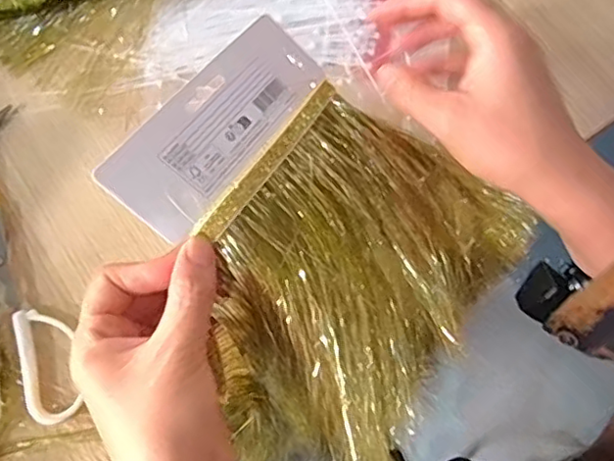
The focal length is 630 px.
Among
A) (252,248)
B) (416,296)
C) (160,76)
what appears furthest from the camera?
(160,76)

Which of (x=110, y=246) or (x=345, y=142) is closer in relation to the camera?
(x=345, y=142)

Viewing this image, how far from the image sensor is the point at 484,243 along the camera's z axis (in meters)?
0.406

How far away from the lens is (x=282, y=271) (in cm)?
32.3

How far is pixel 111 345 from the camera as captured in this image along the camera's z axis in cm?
29.9

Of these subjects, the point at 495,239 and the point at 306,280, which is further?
the point at 495,239

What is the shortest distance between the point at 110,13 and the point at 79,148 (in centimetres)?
10.6

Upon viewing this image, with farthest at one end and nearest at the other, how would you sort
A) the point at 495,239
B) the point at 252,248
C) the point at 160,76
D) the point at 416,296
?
the point at 160,76 > the point at 495,239 > the point at 416,296 > the point at 252,248

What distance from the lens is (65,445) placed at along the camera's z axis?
374mm

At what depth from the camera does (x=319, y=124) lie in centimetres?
36.8

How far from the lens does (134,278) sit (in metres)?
0.315

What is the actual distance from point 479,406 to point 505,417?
2.4cm

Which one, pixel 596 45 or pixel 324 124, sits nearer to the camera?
pixel 324 124

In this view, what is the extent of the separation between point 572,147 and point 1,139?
1.213 ft

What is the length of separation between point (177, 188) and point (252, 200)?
39 millimetres

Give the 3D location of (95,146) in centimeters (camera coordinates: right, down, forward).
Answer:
(-14.7, -5.8, 44.0)

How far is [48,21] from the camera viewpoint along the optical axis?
46.6 centimetres

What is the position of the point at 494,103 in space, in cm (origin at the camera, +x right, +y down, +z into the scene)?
(9.8, -6.6, 32.7)

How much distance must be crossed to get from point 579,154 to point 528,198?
34 mm

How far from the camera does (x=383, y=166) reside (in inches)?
15.01

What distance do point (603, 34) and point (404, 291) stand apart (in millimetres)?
267

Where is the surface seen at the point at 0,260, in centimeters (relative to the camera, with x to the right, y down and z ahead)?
(-19.6, 1.9, 40.6)

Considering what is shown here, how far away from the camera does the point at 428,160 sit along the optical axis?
0.406m
